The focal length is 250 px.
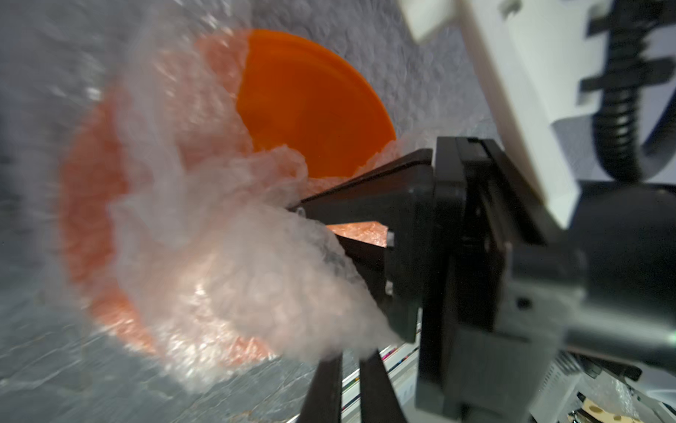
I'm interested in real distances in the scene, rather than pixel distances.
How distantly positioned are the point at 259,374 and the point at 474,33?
0.684 feet

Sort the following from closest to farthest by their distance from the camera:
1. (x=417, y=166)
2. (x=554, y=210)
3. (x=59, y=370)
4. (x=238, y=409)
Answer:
(x=554, y=210)
(x=417, y=166)
(x=59, y=370)
(x=238, y=409)

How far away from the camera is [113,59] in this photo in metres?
0.089

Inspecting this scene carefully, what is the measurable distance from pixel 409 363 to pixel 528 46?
318mm

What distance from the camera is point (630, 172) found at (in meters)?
0.068

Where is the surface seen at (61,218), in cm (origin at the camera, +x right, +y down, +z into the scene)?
(-9.1, 0.2, 8.3)

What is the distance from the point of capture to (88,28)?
84 mm

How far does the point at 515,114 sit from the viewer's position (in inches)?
2.30

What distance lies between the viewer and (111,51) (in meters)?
0.089

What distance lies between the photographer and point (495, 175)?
0.259 feet

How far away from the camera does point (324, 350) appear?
75 mm

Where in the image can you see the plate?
(313, 107)

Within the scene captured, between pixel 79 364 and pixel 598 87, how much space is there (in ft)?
0.710

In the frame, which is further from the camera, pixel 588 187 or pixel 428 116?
pixel 428 116

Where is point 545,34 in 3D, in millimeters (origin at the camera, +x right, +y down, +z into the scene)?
(54, -43, 64)

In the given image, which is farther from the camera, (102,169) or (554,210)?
(102,169)

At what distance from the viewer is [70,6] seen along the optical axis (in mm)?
81

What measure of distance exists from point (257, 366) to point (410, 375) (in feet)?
0.730
